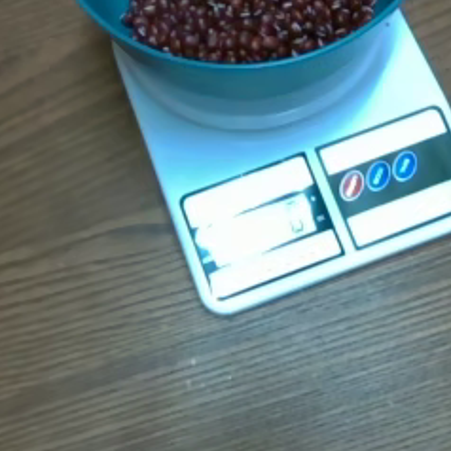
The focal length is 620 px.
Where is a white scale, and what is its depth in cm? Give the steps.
Pixel: (317, 192)
Endpoints: (161, 184), (438, 87)
Size in pixels = √((438 − 161)² + (184 − 87)²) = 293 px
True size ≈ 15.1 cm
Distance = focal length × true size ÷ size in pixels = 620 × 15.1 ÷ 293 = 32.0 cm
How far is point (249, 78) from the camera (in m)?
0.247
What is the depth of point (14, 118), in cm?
35.2
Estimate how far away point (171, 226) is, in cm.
32.8
